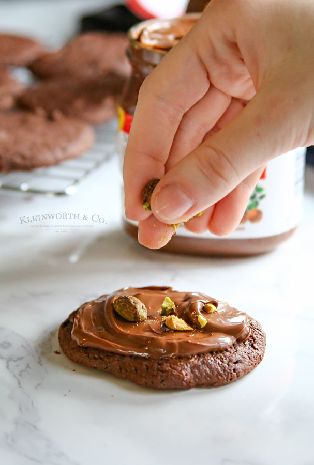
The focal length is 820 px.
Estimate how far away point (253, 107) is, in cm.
25.0
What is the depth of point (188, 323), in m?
0.293
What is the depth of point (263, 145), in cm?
25.1
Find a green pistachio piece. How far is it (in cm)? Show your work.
Location: (130, 308)
Opposite edges: (115, 300), (147, 316)
Size in pixels = √((147 - 115)² + (316 - 300)²) = 36 px
True size ≈ 1.3 cm
Depth = focal length × true size / size in pixels = 820 × 1.3 / 36 = 29.6 cm
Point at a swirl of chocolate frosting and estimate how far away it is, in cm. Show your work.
Location: (154, 329)
Opposite edges: (73, 325), (249, 326)
Size in pixels = √((249 - 73)² + (326 - 325)²) = 176 px
True size ≈ 6.2 cm
Depth = focal length × true size / size in pixels = 820 × 6.2 / 176 = 28.9 cm
